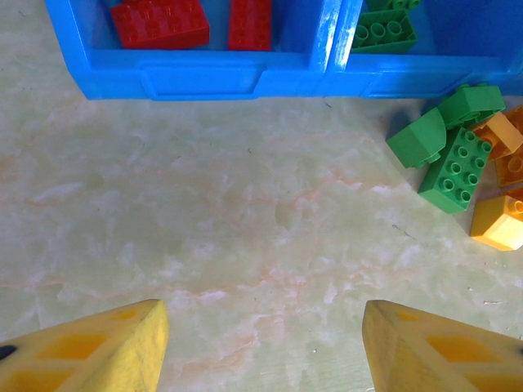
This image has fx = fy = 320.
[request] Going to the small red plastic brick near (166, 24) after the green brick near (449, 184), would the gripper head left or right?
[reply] left
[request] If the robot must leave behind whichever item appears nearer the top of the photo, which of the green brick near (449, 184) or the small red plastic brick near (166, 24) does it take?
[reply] the green brick
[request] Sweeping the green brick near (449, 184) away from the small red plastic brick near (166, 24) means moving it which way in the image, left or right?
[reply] right
